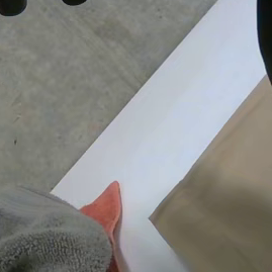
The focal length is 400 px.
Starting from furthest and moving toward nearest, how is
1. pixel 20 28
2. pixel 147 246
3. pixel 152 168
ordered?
pixel 20 28 → pixel 152 168 → pixel 147 246

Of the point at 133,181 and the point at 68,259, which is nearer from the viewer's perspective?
the point at 68,259

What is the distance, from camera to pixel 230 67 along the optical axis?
46.8 cm

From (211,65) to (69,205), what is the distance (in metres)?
0.257

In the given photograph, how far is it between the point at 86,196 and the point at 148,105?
6.55 inches

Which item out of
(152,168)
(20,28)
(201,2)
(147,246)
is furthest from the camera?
(201,2)

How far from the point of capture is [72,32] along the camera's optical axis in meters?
0.640

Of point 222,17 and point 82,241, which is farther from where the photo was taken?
point 222,17

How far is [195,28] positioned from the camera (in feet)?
2.275

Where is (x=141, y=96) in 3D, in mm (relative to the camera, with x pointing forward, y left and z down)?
(653, -6, -63)

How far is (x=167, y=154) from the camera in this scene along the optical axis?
428mm

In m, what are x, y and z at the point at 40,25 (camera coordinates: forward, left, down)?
(0.620, 0.152, -0.174)

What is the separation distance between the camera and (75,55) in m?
0.646

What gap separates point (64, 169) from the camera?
2.171 feet

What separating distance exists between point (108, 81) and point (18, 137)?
0.578 feet

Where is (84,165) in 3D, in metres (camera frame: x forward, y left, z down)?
(0.622, 0.082, 0.047)

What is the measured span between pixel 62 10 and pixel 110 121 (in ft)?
0.646

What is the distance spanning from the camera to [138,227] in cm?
36.6

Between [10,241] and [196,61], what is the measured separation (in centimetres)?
39.0

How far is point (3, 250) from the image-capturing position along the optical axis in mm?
255

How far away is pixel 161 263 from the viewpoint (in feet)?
1.003

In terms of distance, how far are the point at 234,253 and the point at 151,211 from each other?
0.387ft
